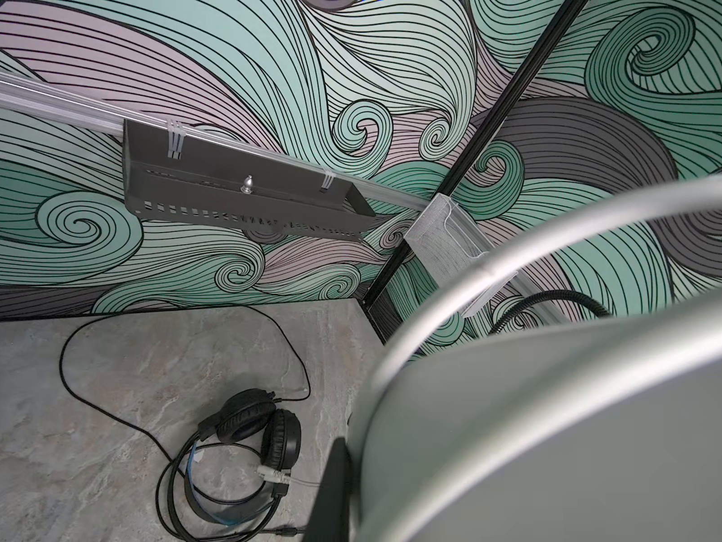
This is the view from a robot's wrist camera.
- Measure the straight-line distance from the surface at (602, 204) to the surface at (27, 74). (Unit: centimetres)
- 58.2 cm.
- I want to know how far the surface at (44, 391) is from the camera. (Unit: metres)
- 0.473 m.
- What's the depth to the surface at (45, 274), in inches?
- 20.5 in.
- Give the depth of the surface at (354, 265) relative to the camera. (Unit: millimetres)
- 954 mm.
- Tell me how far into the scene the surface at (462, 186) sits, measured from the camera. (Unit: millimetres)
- 860 mm.
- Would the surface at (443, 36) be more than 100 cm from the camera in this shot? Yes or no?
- No.
